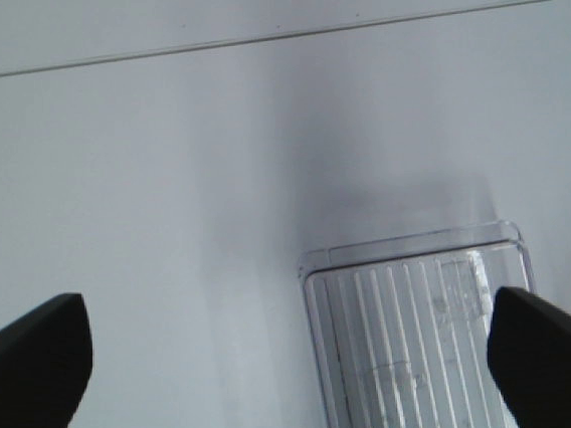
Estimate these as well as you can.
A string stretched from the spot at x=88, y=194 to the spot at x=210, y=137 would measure 91 mm.
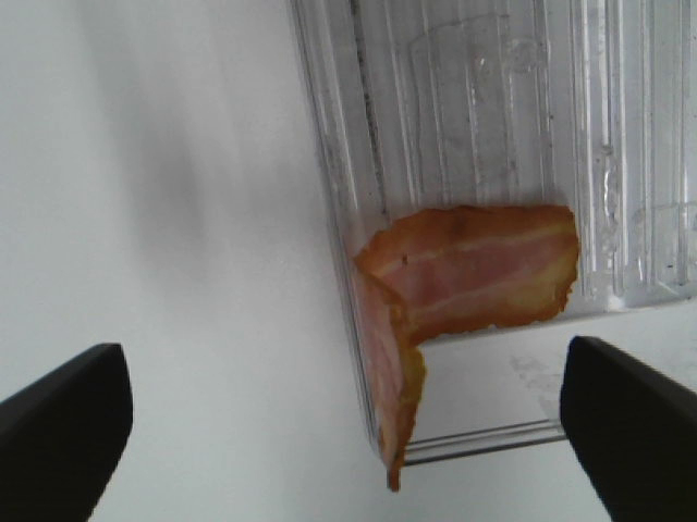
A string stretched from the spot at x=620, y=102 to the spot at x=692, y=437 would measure 121 mm.
